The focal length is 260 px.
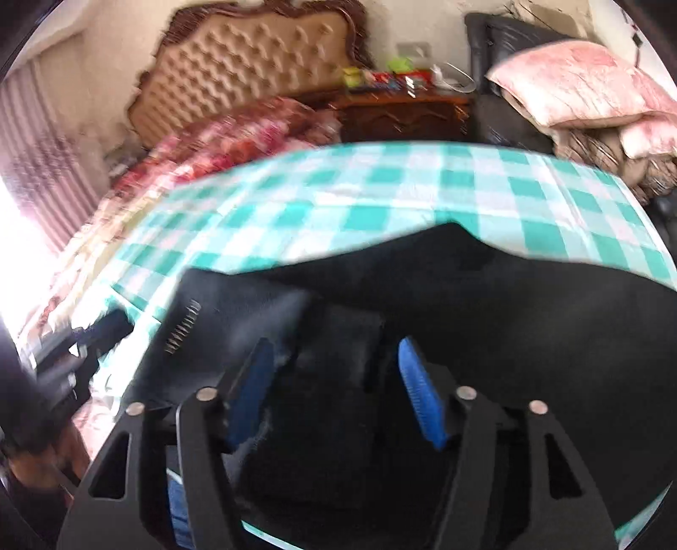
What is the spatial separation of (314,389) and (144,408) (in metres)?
0.120

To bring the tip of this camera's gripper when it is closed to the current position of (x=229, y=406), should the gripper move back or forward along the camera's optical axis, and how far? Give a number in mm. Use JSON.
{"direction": "back", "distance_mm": 59}

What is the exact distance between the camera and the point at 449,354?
0.580 feet

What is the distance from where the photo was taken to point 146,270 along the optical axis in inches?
16.04

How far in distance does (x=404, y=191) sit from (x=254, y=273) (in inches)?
9.26

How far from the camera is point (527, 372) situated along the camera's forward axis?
14.7 centimetres

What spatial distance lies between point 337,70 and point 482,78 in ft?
2.386

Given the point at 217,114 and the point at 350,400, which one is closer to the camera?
the point at 350,400

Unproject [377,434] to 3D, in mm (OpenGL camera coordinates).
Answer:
(26, -101, -146)

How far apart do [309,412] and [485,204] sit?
1.042 ft

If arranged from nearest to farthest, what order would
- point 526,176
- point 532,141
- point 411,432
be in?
point 411,432
point 526,176
point 532,141

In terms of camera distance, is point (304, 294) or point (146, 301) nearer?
point (304, 294)

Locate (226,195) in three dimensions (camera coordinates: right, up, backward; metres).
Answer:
(-0.246, 0.185, -0.522)

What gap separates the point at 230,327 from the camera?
0.224 meters

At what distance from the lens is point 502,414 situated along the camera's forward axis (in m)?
0.070

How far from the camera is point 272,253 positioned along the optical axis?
1.079 ft

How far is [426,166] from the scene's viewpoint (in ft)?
1.266

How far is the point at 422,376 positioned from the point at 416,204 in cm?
27.8

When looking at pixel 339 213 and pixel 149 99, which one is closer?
pixel 339 213

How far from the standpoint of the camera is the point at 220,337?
223mm

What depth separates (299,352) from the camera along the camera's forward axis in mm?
184

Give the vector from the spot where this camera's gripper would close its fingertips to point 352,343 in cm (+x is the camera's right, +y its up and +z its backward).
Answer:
(0.9, -0.8, -4.8)

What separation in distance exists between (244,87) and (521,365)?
178.5 cm

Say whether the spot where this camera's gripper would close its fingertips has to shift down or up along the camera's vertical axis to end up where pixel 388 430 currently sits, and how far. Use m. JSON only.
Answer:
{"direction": "down", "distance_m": 0.062}

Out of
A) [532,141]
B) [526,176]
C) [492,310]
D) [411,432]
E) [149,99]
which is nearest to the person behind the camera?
[411,432]

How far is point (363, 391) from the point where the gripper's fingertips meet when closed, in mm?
51

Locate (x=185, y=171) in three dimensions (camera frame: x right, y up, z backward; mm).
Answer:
(-566, 397, -794)
